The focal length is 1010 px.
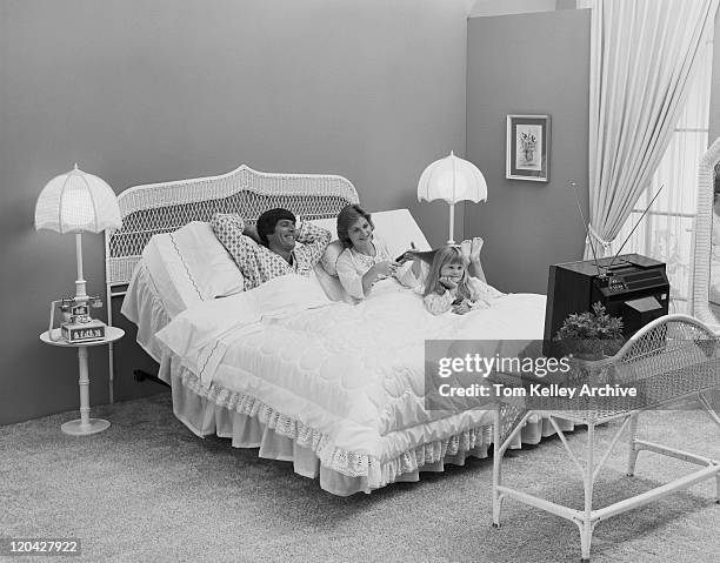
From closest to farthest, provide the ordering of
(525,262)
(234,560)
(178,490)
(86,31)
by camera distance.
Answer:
1. (234,560)
2. (178,490)
3. (86,31)
4. (525,262)

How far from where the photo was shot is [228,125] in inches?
227

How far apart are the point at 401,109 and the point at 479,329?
7.56 feet

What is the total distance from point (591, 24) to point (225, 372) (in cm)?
320

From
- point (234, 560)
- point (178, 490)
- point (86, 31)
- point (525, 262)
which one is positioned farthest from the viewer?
point (525, 262)

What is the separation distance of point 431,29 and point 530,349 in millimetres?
3408

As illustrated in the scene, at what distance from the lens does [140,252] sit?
5.51 meters

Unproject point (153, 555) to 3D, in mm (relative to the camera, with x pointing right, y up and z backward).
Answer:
(-746, -991, -3656)

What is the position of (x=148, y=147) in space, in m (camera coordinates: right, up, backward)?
(-1.14, 0.73, -5.47)

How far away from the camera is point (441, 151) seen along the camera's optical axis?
6812 mm

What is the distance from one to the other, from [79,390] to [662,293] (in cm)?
311

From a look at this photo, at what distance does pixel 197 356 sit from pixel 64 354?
96 cm

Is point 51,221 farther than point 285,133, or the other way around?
point 285,133

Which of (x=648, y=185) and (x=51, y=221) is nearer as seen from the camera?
(x=51, y=221)

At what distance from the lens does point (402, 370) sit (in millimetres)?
4145

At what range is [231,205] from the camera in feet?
19.0

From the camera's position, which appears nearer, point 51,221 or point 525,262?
point 51,221

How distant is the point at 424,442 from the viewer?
4203 mm

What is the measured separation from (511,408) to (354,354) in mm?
684

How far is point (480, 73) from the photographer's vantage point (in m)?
6.78

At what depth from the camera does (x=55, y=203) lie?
4836 mm

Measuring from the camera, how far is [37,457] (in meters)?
4.70

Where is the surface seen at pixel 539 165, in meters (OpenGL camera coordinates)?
(1.16, 0.75, -6.54)
